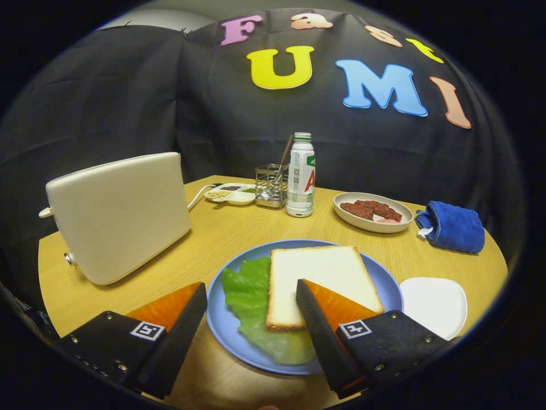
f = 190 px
**Let me know the depth of pixel (x=294, y=234).**
13.4 inches

**what depth is pixel (x=294, y=225) at**
14.7 inches

**Looking at this photo, what's the depth of pixel (x=324, y=126)?**
26.0 inches

